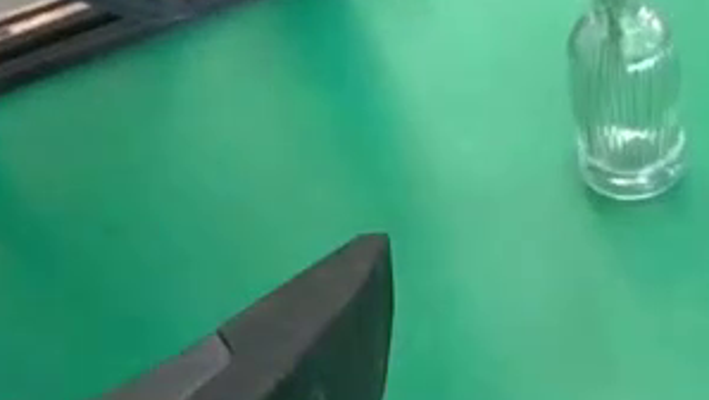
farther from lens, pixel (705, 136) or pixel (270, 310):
pixel (705, 136)
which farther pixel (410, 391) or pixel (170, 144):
pixel (170, 144)
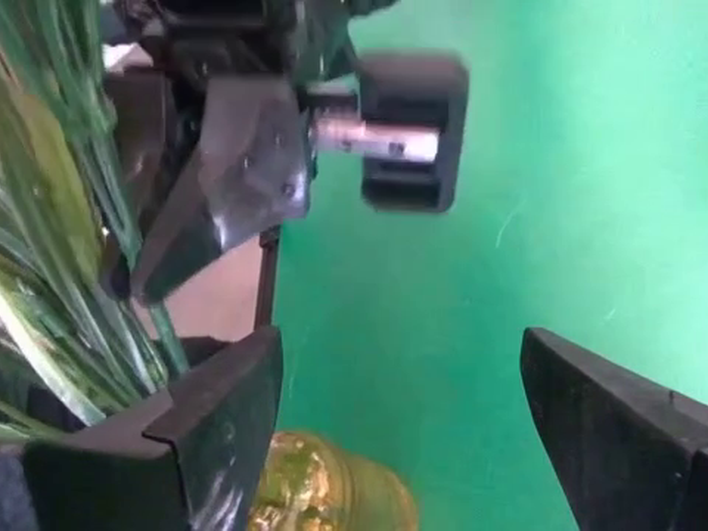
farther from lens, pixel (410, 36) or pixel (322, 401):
pixel (410, 36)
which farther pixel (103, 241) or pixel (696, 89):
pixel (696, 89)
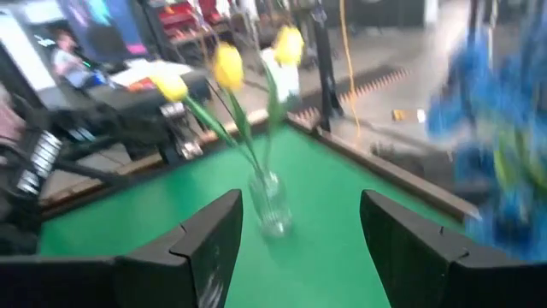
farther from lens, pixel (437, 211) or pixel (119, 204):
pixel (119, 204)
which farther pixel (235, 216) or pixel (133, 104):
pixel (133, 104)
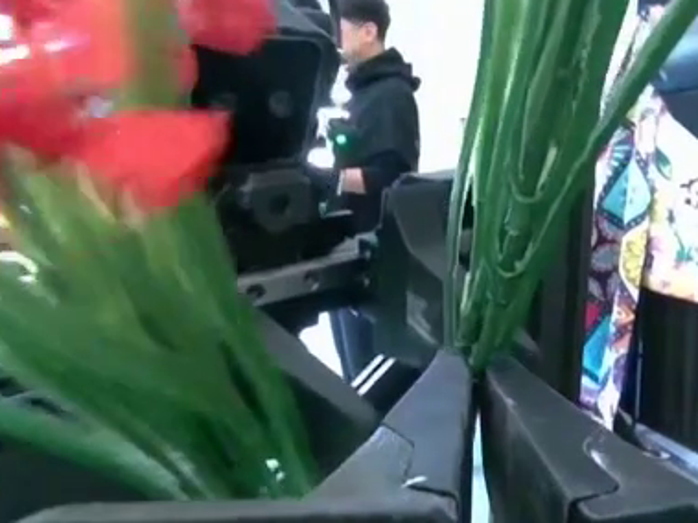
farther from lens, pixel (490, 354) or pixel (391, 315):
pixel (391, 315)
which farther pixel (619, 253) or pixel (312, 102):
pixel (619, 253)
